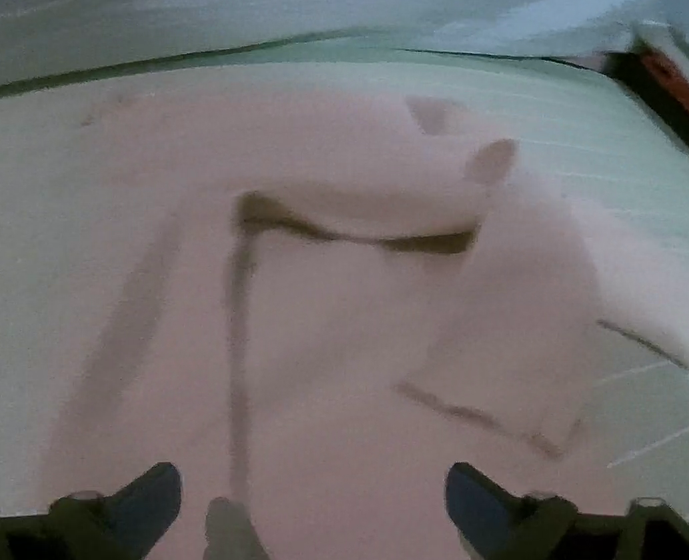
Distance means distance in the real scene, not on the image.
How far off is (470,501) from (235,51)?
1.500 feet

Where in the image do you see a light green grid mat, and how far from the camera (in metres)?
(668, 394), 0.255 metres

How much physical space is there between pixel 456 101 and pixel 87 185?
1.085ft

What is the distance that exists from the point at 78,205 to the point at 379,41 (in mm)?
367

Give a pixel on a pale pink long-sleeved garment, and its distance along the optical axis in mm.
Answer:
(302, 322), 235 mm

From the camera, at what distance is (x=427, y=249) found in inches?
11.34

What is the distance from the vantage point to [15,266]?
0.769 feet

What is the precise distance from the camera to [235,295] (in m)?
0.237

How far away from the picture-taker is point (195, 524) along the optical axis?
0.164 m

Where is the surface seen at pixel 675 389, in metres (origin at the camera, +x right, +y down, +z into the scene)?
(0.211, 0.061, 0.259)

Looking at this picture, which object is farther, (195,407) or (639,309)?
(639,309)

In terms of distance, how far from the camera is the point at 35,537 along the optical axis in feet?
0.233

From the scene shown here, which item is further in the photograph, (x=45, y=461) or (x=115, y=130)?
(x=115, y=130)

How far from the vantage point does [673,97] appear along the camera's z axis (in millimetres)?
553

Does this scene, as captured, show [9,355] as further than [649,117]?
No

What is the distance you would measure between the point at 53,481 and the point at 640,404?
0.304m

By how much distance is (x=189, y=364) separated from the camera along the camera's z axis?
8.16 inches

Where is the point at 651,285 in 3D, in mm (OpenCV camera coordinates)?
(229, -4, 321)

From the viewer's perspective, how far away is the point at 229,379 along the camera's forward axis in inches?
8.12
